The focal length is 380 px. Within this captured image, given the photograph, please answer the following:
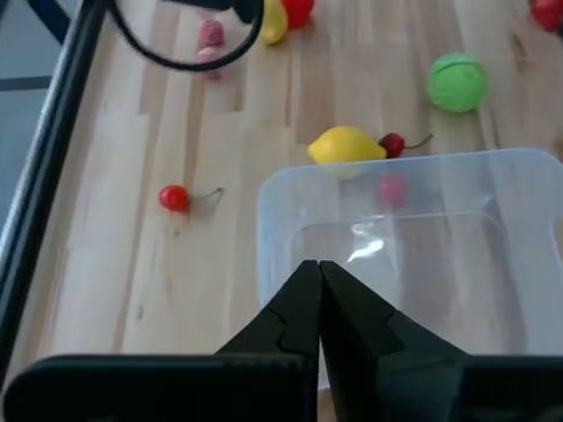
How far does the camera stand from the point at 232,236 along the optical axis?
1.070 feet

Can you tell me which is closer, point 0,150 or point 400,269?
point 400,269

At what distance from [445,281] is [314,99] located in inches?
8.16

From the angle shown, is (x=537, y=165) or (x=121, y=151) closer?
(x=537, y=165)

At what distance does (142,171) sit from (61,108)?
0.118 m

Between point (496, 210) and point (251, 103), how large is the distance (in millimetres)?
243

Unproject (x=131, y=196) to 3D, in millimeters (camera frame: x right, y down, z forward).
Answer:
(-139, -14, 354)

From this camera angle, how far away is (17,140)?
149.8 cm

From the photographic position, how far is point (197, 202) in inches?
13.53

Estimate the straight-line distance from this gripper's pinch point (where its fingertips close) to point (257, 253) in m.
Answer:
0.211

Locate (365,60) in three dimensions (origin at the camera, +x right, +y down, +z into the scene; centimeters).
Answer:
(8.5, -15.3, 38.4)

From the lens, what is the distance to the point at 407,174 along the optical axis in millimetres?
268

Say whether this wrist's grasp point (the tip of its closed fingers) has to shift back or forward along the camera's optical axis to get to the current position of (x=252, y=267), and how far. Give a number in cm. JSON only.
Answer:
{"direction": "forward", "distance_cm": 20.4}

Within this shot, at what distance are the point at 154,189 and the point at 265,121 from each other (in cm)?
12.3

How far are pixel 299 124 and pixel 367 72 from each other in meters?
0.090

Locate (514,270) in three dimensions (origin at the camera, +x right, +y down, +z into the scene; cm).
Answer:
(17.8, 4.5, 28.4)

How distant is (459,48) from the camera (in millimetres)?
376

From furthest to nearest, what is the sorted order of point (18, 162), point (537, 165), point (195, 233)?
point (18, 162) → point (195, 233) → point (537, 165)

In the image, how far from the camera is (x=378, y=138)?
34.6cm

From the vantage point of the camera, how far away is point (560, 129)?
0.327 meters

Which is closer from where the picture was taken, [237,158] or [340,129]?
[340,129]

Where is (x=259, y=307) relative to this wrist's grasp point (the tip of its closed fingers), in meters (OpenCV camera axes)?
(-0.030, 0.056, 0.189)

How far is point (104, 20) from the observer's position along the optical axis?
1.498 feet

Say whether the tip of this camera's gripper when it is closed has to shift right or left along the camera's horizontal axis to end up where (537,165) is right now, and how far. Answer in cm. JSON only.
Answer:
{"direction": "right", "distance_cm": 15.9}

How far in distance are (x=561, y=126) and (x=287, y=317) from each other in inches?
14.52

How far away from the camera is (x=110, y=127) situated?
390mm

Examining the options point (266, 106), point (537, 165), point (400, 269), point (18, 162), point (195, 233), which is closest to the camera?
point (537, 165)
